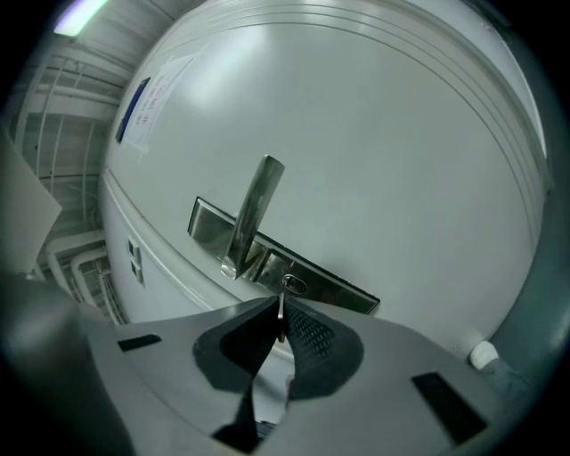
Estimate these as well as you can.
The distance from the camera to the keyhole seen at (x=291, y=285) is 7.0 in.
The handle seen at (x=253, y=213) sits 4.5 in from the camera.
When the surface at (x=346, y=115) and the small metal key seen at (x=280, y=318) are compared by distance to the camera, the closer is the small metal key seen at (x=280, y=318).
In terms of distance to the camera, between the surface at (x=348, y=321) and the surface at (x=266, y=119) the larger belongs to the surface at (x=266, y=119).
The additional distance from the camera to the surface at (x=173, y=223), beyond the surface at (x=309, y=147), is 2.8 in.
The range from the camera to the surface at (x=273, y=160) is 4.0 in.
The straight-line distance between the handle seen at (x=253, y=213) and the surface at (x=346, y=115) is 6.7 in.
